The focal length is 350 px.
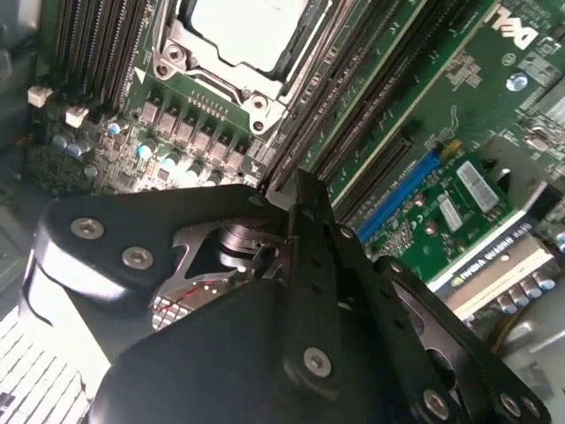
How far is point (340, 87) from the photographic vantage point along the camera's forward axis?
170 mm

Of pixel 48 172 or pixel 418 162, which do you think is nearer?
pixel 418 162

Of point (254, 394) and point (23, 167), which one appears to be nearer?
point (254, 394)

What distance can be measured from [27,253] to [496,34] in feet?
0.84

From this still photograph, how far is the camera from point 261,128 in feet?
0.62

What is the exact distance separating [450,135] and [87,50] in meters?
0.19

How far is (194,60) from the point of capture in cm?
16.9

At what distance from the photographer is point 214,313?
0.242 ft

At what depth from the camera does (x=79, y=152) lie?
0.20 meters

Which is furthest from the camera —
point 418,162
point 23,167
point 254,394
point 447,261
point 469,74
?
point 23,167

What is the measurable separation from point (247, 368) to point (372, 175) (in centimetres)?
14.7

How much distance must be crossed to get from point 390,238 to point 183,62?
0.14 meters

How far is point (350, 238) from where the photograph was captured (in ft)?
0.43

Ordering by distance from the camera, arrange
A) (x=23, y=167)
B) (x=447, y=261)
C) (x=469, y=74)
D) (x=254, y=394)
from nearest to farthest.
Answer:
(x=254, y=394)
(x=447, y=261)
(x=469, y=74)
(x=23, y=167)

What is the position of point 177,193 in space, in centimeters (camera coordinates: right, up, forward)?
(-3.0, 0.4, 10.0)

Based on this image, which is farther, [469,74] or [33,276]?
[469,74]

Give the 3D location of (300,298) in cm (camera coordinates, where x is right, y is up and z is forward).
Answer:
(0.4, -2.0, 8.0)

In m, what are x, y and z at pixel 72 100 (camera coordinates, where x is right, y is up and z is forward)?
(-0.110, 0.057, 0.183)

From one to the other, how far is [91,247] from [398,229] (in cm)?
14.7

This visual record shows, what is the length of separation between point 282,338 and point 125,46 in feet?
0.55

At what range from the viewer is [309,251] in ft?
0.33

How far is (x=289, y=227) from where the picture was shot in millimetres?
116

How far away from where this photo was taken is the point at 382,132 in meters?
0.17
